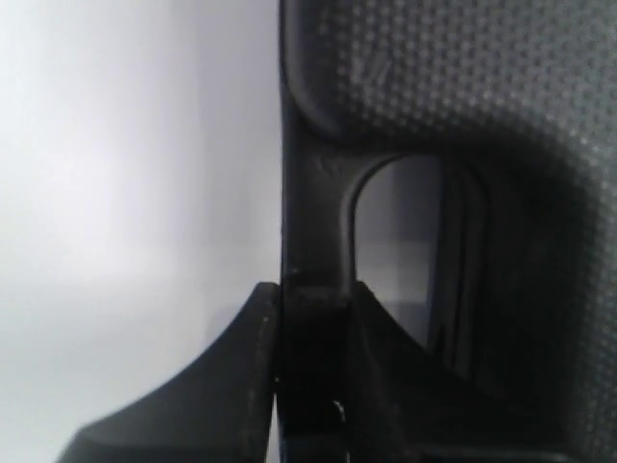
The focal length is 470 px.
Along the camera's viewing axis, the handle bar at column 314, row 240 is 9.7 cm out.
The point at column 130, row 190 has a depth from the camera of 13.9 cm.
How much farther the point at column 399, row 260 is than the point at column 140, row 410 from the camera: 8.1 cm.
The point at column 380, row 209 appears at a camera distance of 13.9 cm.
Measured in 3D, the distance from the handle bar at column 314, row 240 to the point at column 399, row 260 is 5.4 cm.
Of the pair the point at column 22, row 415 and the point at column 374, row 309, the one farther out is the point at column 22, row 415.
